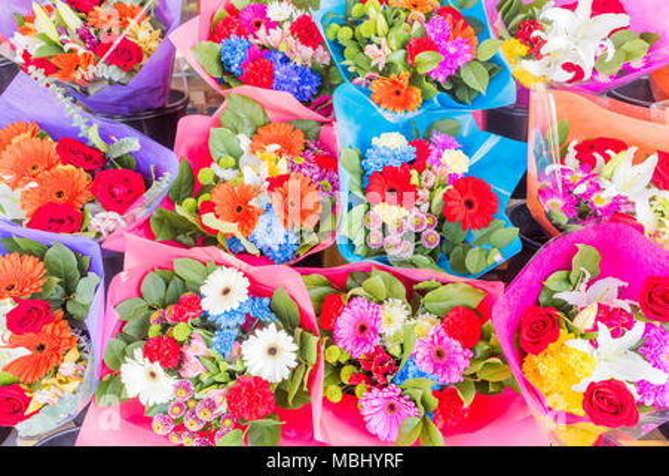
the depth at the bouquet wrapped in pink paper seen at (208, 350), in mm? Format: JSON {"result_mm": 839}
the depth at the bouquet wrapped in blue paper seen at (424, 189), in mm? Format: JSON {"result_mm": 947}
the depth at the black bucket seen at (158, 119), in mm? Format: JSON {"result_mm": 1188}
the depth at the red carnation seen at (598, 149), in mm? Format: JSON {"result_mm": 954}
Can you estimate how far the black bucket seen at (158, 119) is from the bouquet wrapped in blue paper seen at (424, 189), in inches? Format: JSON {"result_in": 22.4}
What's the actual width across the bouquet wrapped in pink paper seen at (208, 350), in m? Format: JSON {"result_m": 0.317}
